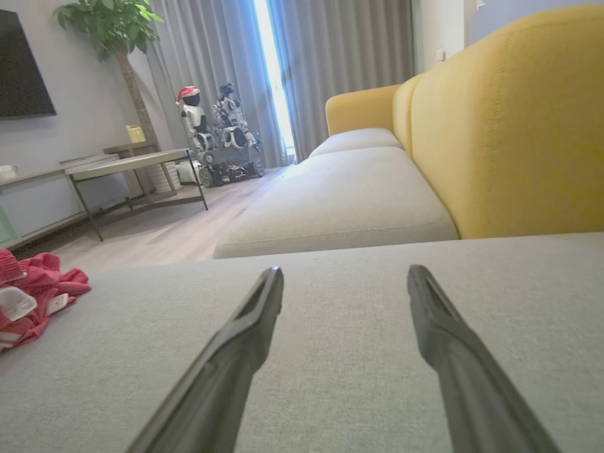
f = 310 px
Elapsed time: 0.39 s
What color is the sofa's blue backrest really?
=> Yellow
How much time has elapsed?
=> The elapsed time is 0.39 s.
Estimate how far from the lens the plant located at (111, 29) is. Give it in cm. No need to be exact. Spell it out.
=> Three hundred seven centimetres
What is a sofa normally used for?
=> Sitting or lounging
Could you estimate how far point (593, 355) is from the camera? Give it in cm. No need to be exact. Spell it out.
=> Nineteen centimetres
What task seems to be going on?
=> Possibly picking up clothing
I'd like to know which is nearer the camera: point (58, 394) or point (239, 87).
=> Point (58, 394)
